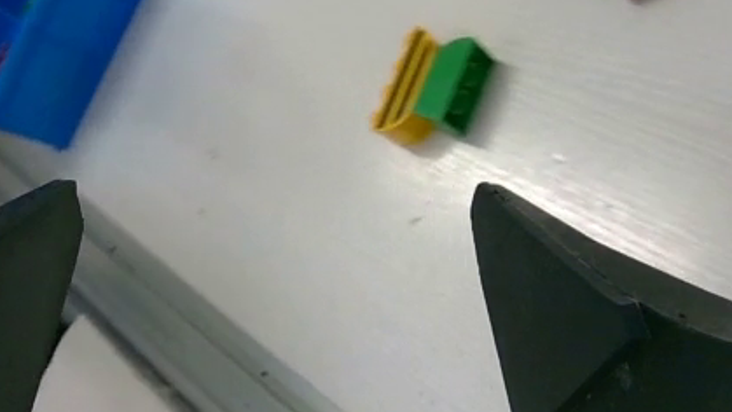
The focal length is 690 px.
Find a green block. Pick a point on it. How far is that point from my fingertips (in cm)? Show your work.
Where the fingertips would meet: pixel (273, 200), depth ~ 14.9 cm
Green block: pixel (456, 77), depth ~ 35.2 cm
Forward = object depth - fingertip depth = 35.2 - 14.9 = 20.3 cm
Right of the fingertips ~ 8.6 cm
Down from the fingertips ~ -3.7 cm
Total distance = sqrt(forward**2 + right**2 + down**2) = sqrt(20.3**2 + 8.6**2 + (-3.7)**2) = 22.4 cm
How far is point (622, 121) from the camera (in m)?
0.327
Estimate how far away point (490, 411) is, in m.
0.323
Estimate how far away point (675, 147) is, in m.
0.310
